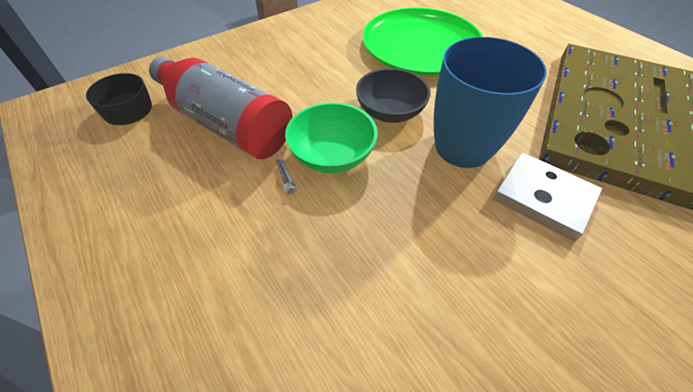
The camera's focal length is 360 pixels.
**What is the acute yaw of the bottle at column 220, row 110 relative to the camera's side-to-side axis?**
36 deg

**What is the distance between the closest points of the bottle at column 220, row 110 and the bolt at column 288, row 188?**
13 millimetres

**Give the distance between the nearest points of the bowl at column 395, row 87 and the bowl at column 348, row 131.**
12 millimetres

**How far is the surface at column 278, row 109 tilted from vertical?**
0 deg

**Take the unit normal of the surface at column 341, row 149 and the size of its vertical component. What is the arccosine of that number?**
0 deg

